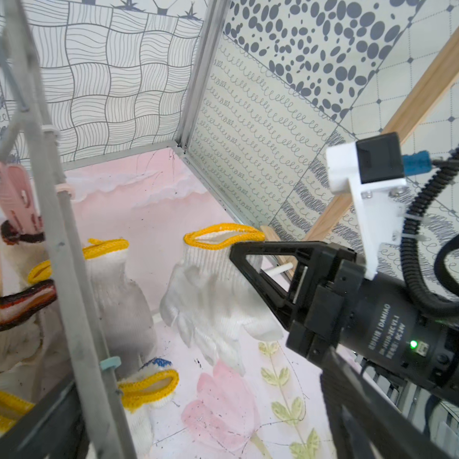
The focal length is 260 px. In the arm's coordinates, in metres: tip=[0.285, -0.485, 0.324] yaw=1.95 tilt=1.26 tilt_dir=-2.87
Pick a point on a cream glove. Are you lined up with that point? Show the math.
Cream glove: pixel (212, 303)
Where the gripper would land if it went straight down: (131, 452)
Gap right in the image: about 0.044 m
Gap up in the image: about 0.098 m
Image right, in the arm's axes = (cos(yaw), sin(yaw)) = (cos(1.95), sin(1.95)) = (-0.370, 0.929)
Image up, in the arm's axes = (-sin(yaw), cos(yaw)) = (-0.929, -0.370)
Move = gap right * image right + gap up * image up = 0.044 * (-0.370, 0.929) + 0.098 * (-0.929, -0.370) = (-0.107, 0.005) m
Target = tip + move = (0.285, -0.485) + (-0.107, 0.005) = (0.178, -0.480) m
Length of the move = sqrt((-0.107)^2 + 0.005^2) = 0.107 m
Lined up (within 0.02 m)? 0.107 >= 0.02, so no
